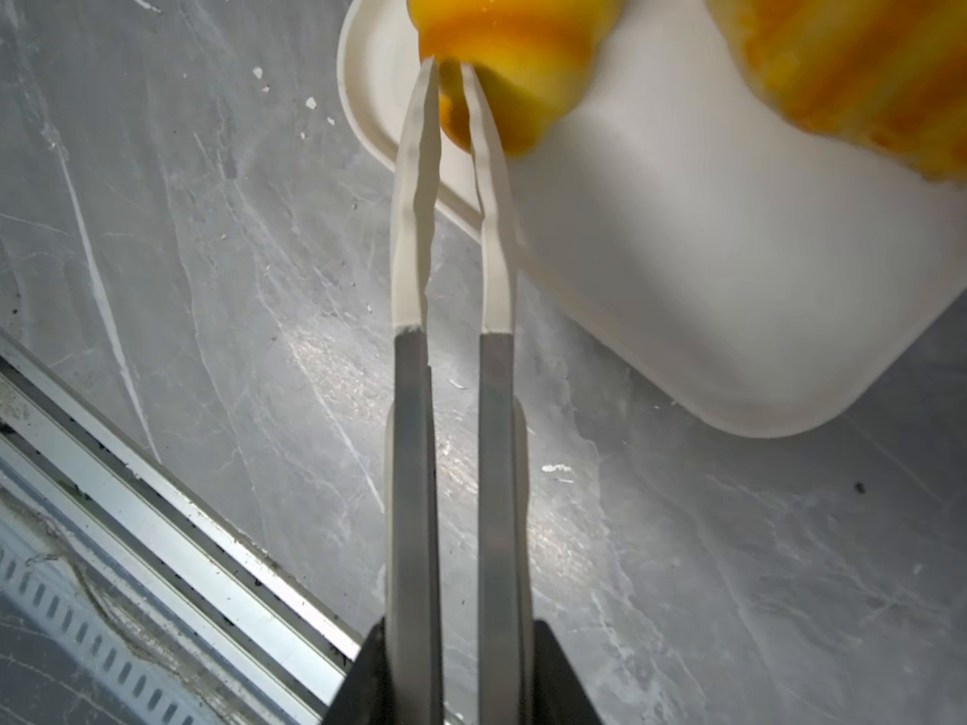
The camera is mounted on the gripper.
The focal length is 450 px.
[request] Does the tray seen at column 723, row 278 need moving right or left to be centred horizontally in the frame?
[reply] left
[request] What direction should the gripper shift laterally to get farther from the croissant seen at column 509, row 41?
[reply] left
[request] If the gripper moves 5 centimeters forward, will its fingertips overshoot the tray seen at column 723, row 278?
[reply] no
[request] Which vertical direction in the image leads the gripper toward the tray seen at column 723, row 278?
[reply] up
